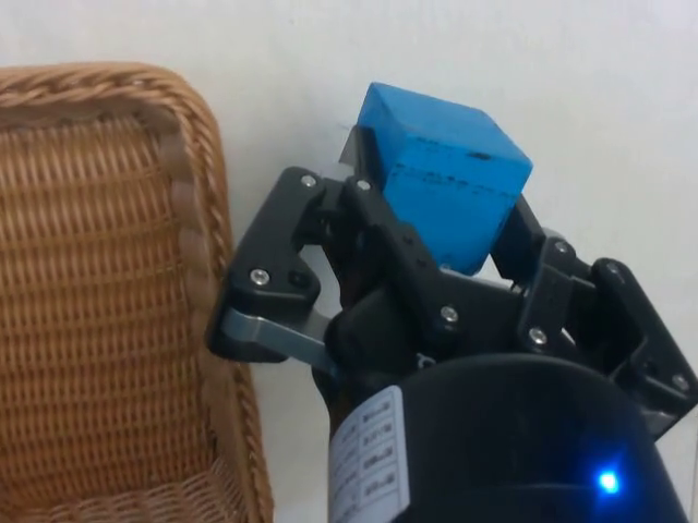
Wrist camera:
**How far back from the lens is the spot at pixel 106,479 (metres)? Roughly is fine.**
About 0.42 metres

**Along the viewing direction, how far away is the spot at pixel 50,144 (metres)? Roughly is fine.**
About 0.32 metres

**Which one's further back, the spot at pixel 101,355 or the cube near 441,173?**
The spot at pixel 101,355

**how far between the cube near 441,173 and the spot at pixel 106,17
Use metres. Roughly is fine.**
About 0.20 metres

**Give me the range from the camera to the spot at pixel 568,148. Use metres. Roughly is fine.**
About 0.40 metres

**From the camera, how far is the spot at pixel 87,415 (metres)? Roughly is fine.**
About 0.39 metres

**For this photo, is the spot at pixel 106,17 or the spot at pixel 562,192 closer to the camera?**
The spot at pixel 106,17

